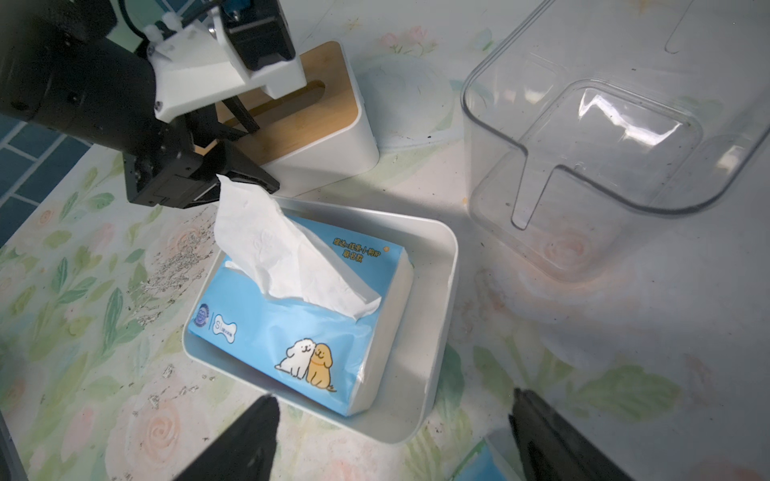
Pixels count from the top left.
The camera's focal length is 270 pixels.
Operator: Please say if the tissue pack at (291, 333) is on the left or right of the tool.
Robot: Left.
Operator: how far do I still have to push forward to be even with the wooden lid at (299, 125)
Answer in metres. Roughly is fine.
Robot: Roughly 0.19 m.
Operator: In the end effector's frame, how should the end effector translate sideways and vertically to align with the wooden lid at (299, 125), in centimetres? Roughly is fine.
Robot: 8 cm to the left, 7 cm up.
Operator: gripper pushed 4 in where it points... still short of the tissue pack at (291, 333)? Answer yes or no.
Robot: No.
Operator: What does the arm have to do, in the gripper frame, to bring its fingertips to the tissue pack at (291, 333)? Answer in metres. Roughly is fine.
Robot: 0.06 m to the left, 0.03 m down, 0.07 m forward.
